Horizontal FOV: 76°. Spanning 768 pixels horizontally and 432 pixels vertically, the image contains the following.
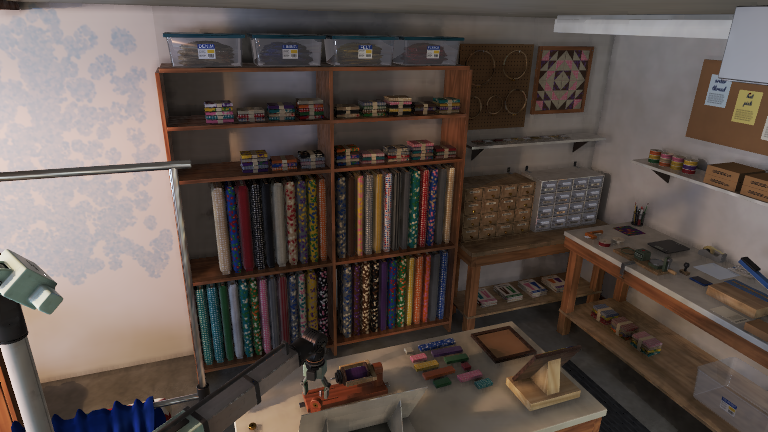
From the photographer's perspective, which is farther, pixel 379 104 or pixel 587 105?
pixel 587 105

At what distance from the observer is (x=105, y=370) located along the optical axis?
333.2cm

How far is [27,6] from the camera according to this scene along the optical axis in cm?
251.7

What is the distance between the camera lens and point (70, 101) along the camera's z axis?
107.30 inches

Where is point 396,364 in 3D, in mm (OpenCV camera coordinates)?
(54, 645, 2157)

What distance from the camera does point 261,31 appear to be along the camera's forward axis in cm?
294.2

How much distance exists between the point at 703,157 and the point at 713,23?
1.729 meters

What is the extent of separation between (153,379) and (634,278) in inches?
123.93

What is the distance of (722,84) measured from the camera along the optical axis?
3083mm

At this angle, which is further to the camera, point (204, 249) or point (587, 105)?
point (587, 105)

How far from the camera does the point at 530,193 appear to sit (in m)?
3.728

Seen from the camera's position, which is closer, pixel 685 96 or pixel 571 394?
pixel 571 394

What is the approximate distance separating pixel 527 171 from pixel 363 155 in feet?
4.979

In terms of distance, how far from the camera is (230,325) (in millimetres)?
3215

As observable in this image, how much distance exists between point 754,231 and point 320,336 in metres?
2.815

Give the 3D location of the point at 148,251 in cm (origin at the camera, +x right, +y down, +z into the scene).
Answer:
(-149.8, 22.6, 315.7)

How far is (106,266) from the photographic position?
3.099 meters

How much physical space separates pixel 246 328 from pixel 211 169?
106.3 cm

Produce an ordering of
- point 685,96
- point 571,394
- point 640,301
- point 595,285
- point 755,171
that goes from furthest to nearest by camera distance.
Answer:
point 595,285 → point 640,301 → point 685,96 → point 755,171 → point 571,394

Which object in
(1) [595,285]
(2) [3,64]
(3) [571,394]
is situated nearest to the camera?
(3) [571,394]

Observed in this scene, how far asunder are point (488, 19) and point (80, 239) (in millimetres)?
2987

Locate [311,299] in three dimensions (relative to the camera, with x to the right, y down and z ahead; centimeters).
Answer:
(-49.0, 56.4, 335.1)

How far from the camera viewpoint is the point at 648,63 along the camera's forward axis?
358.1 centimetres
